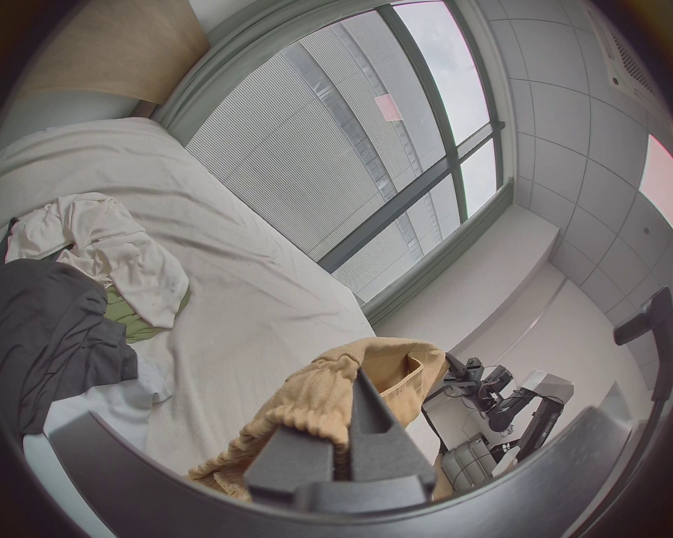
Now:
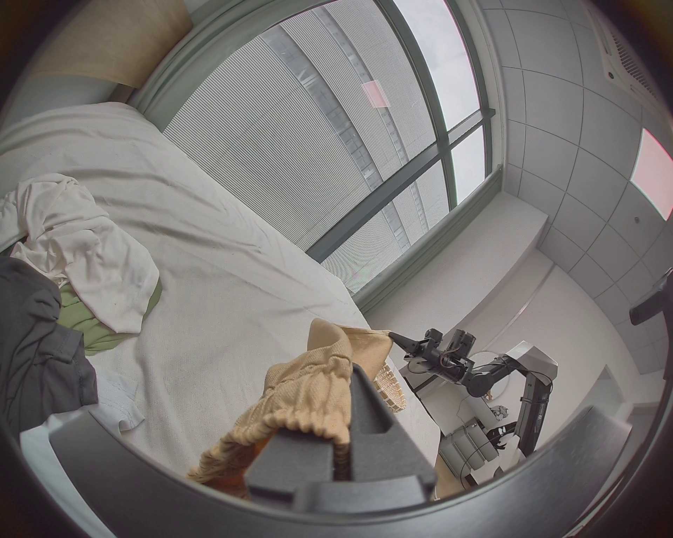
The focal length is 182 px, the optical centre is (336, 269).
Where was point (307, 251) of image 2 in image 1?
[319, 261]
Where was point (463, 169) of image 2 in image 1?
[474, 182]
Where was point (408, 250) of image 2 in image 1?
[418, 263]
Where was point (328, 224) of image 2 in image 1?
[339, 237]
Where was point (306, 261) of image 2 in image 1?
[317, 272]
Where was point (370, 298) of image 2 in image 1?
[381, 308]
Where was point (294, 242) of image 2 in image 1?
[307, 252]
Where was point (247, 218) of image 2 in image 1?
[263, 230]
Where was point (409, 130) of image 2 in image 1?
[419, 145]
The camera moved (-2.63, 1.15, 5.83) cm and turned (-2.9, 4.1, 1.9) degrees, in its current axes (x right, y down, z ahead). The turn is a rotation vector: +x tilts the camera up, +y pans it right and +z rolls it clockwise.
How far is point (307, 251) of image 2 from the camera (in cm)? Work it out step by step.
In image 1: (319, 261)
Lens distortion: small
Without the rotation = (319, 261) rotated by (2.9, -4.1, -1.9) degrees = (305, 252)
Disparity in x = 305 - 307 = -2 px, too small to triangulate
Estimated depth ~ 152.8 cm
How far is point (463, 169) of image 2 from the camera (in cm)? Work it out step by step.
In image 1: (474, 182)
Lens distortion: too large to triangulate
Estimated depth ~ 165.5 cm
